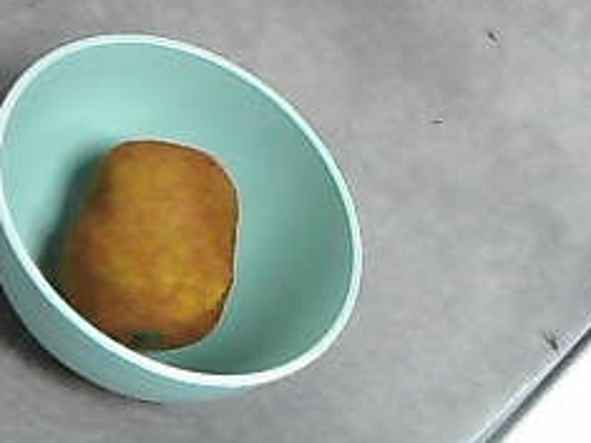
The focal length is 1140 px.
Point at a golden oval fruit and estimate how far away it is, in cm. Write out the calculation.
Pixel: (147, 240)
Opposite edges: (64, 229), (235, 260)
Size in the image = √((235 - 64)² + (260 - 229)²) = 174 px
Physical size ≈ 5.3 cm
Depth = focal length · physical size / size in the image = 1140 · 5.3 / 174 = 34.7 cm
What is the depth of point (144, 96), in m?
0.383
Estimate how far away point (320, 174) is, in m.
0.375
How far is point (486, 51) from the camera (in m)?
0.531
